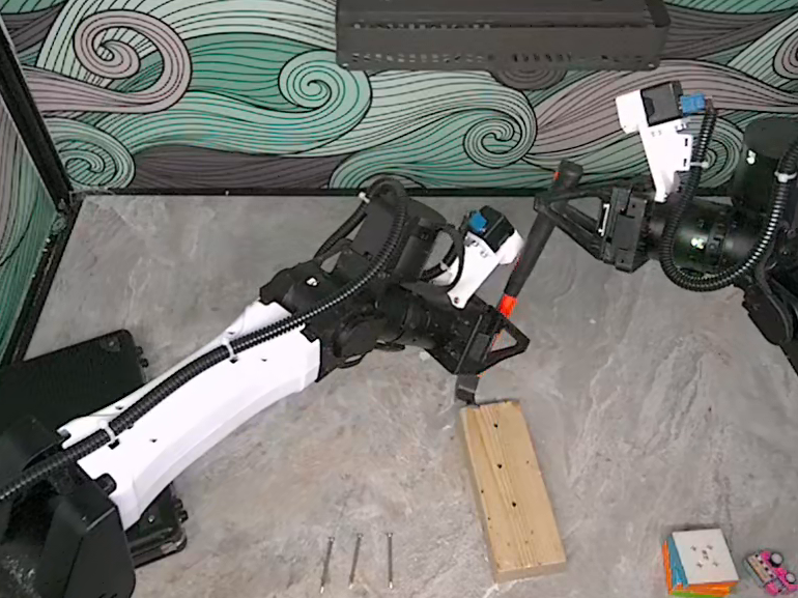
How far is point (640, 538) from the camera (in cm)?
87.7
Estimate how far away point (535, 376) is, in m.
1.02
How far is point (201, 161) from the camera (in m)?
1.24
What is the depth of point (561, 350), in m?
1.04
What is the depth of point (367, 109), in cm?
116.4
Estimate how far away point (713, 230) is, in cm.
58.1
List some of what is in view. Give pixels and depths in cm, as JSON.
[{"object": "small pink toy", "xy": [768, 567], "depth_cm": 82.9}, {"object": "colourful puzzle cube", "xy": [697, 568], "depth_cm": 80.1}]
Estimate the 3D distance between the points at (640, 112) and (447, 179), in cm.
68.0
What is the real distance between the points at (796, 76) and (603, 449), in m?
0.63
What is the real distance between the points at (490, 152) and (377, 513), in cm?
60.5
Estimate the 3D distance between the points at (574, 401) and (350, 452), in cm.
30.1
